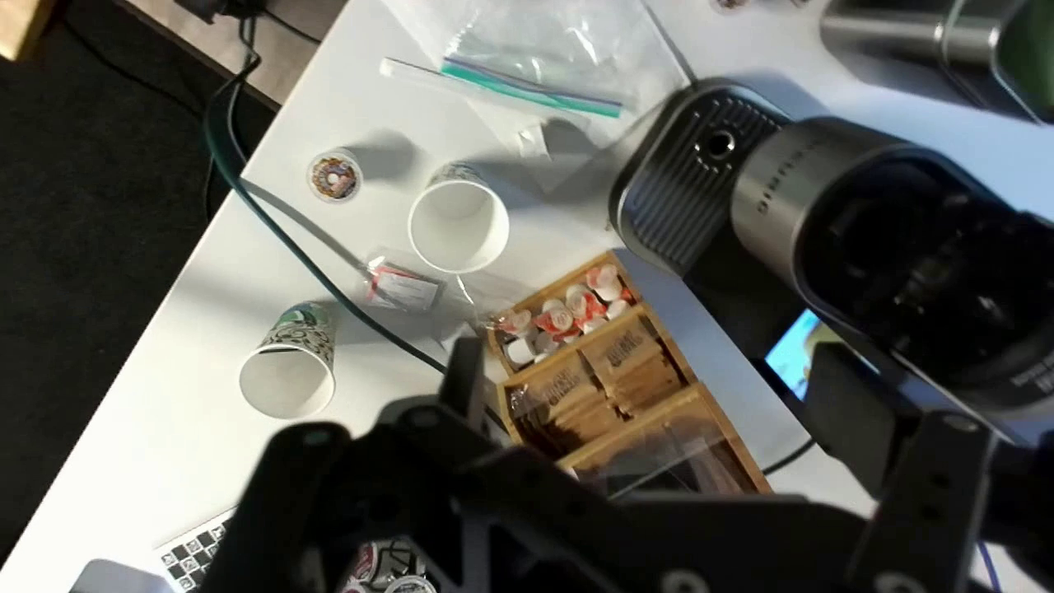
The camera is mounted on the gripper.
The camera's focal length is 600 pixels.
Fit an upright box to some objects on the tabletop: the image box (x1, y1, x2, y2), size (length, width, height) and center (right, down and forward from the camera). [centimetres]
- paper cup: [408, 162, 510, 273], [9.1, 8.8, 11.1], [-7.1, -8.3, 58.9] cm
- coffee pod: [586, 264, 623, 302], [3.2, 2.9, 4.5], [8.6, -2.0, 68.5] cm

